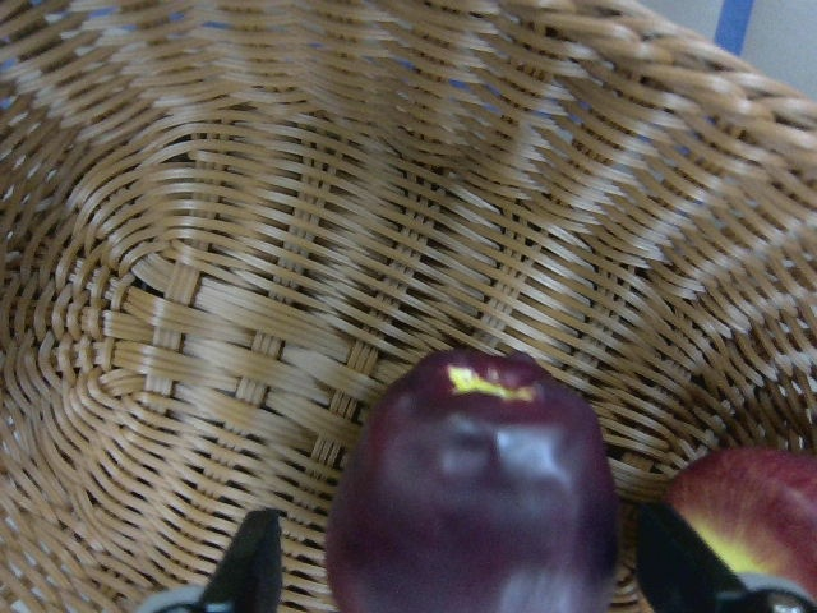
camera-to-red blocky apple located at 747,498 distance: 16cm
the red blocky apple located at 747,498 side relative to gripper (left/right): right
